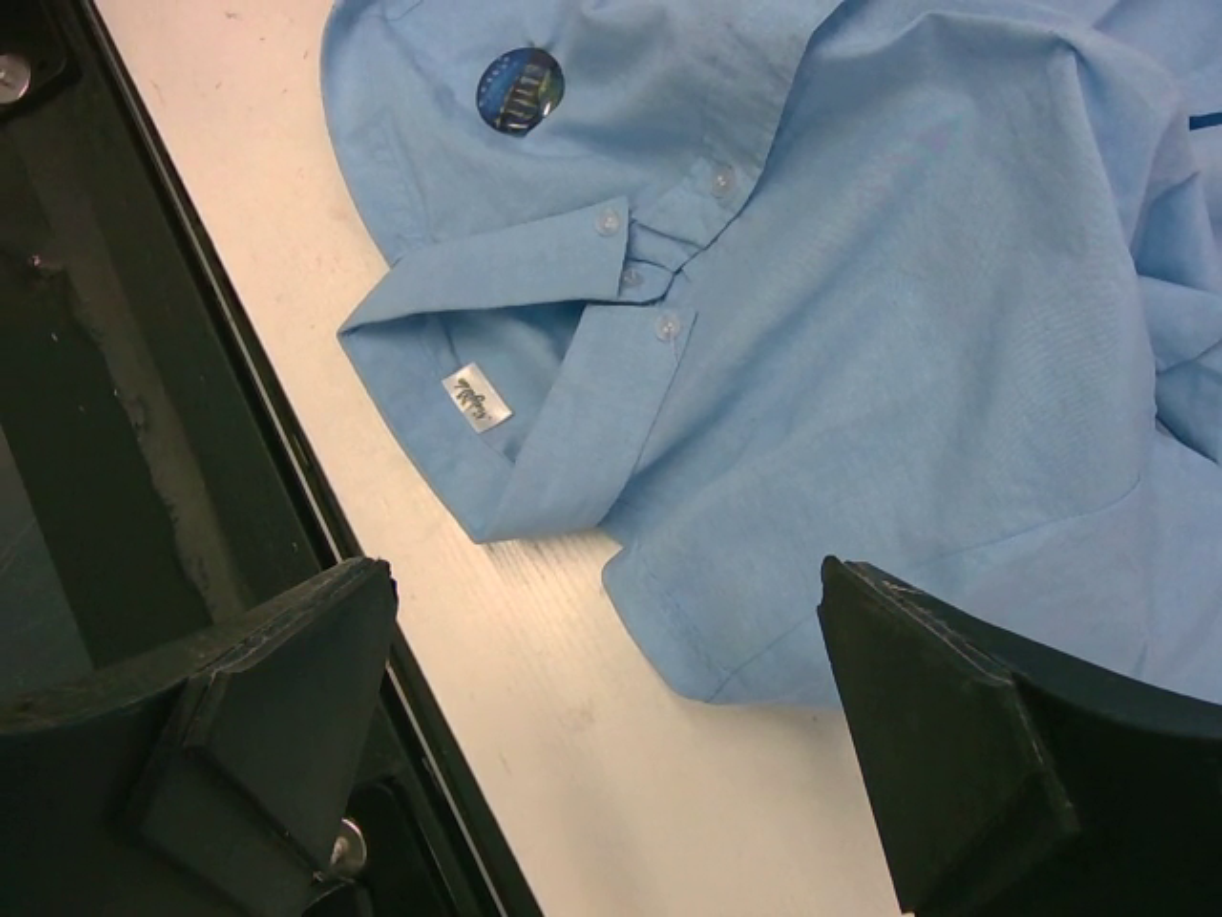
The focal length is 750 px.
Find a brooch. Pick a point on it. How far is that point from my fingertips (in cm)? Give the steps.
Where the fingertips would meet: pixel (592, 550), depth: about 14.9 cm
Brooch: pixel (522, 86), depth: about 35.2 cm
Forward = object depth - fingertip depth = 35.2 - 14.9 = 20.3 cm
Right of the fingertips: about -3.7 cm
Down from the fingertips: about -19.2 cm
Total distance = sqrt(forward^2 + right^2 + down^2) = sqrt(20.3^2 + (-3.7)^2 + (-19.2)^2) = 28.2 cm
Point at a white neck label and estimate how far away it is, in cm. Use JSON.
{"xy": [478, 398], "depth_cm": 34.4}
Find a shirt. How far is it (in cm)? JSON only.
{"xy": [860, 287], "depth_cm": 26.1}
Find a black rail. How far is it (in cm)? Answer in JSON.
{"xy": [115, 383], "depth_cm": 38.7}
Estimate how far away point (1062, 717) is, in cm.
7.0
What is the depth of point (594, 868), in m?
0.321
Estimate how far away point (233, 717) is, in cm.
8.4
